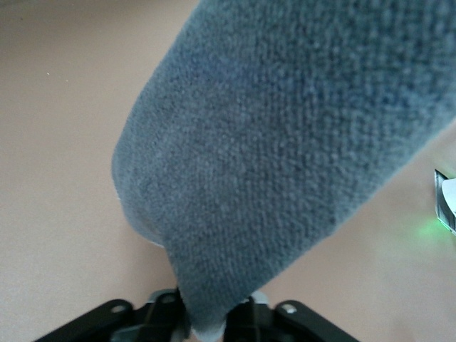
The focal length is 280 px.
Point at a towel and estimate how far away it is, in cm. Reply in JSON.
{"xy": [281, 110], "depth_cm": 7.5}
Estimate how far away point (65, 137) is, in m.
0.347
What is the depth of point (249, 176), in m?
0.084
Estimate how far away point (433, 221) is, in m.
0.626
